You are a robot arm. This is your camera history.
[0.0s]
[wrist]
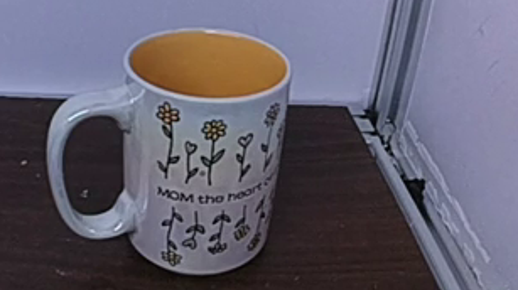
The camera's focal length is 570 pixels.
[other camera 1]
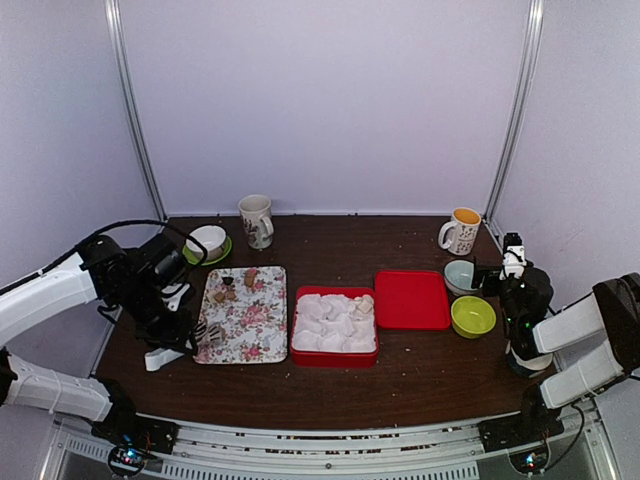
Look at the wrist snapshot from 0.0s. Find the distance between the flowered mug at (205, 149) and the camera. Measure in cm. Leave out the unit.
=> 27
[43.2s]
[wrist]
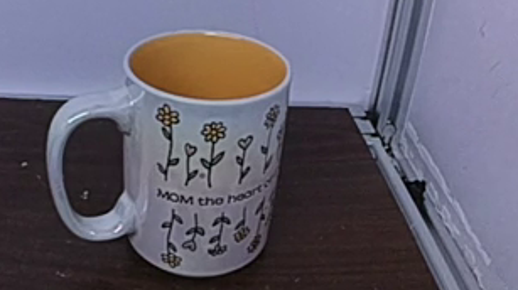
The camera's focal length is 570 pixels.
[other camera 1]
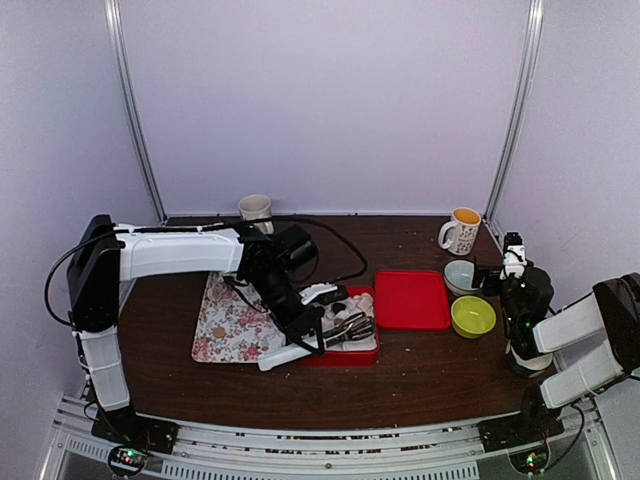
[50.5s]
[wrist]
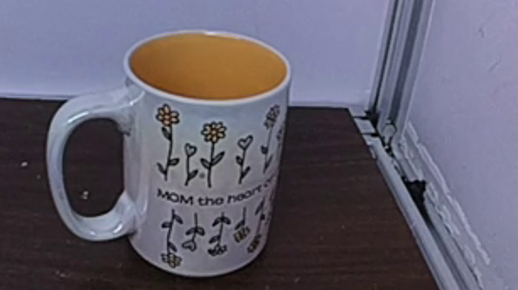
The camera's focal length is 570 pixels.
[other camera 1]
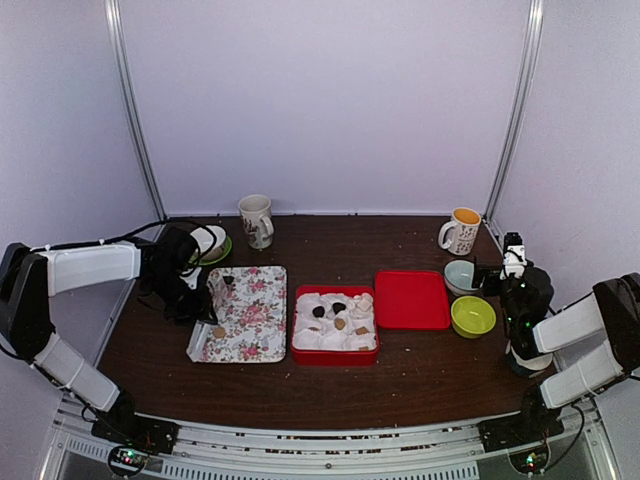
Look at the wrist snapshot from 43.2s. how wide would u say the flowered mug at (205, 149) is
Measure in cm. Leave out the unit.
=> 12
